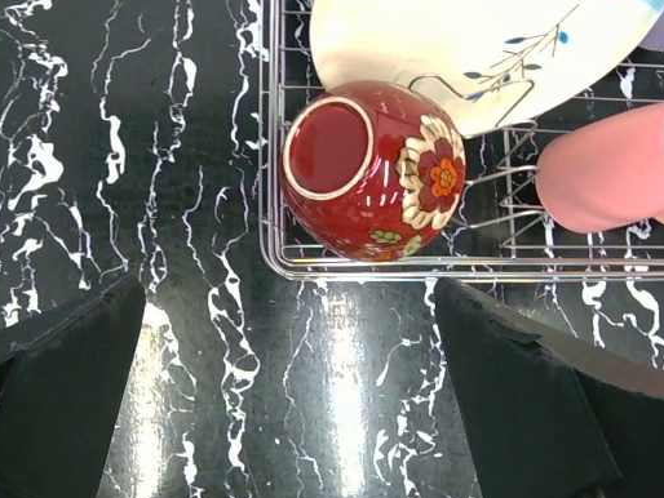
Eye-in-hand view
Query: How far must the end effector move forward until its tips are level with the dish rack at pixel (500, 236)?
Options: 96 millimetres | 169 millimetres | 298 millimetres | 54 millimetres
Result: 169 millimetres
Query: How far ahead of the fingertips is the red bowl at pixel (375, 155), measured along the gripper's pointing direction?
Options: 63 millimetres | 114 millimetres
Result: 114 millimetres
Query: Where does the dish rack at pixel (500, 236) sit, left or right, with respect to the gripper?
Options: left | right
Result: right
Query: does the gripper need to shift right to line up with the red bowl at pixel (375, 155)
Options: Yes | No
Result: Yes
